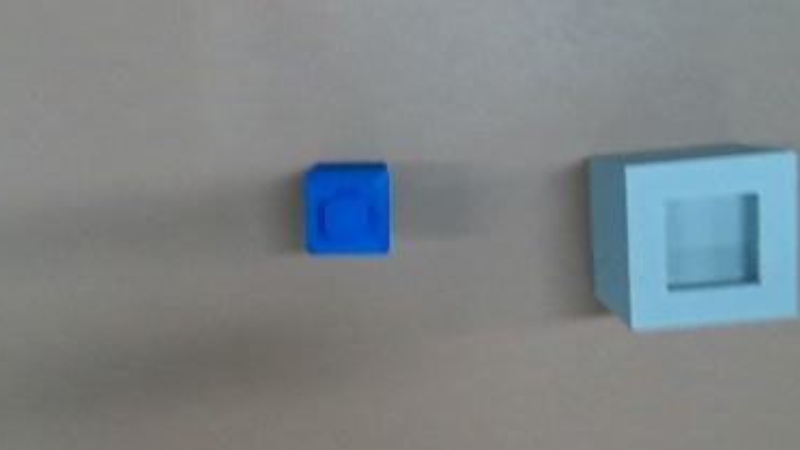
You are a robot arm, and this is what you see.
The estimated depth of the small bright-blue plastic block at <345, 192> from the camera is 44.9 centimetres.
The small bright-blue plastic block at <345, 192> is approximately 4.5 centimetres in width.
